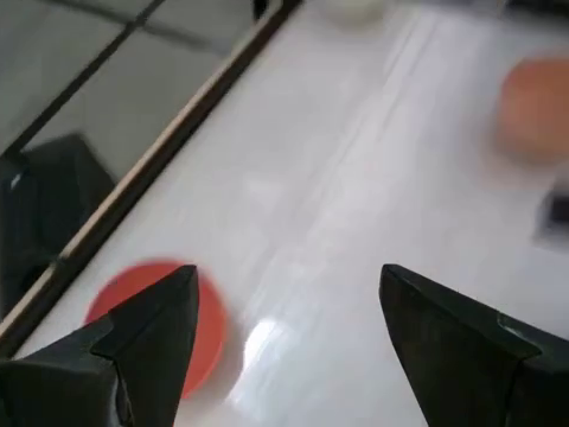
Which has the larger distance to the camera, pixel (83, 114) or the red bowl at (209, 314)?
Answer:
Pixel (83, 114) is the farther one.
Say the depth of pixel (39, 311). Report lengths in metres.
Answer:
I'd estimate 0.461 metres.
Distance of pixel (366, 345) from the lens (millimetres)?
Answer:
It's roughly 438 millimetres from the lens.
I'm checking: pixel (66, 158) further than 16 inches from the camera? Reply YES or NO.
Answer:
YES
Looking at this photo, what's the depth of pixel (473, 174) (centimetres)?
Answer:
About 55.0 centimetres from the camera.
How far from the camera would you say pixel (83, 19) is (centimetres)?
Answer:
Close to 210.0 centimetres.
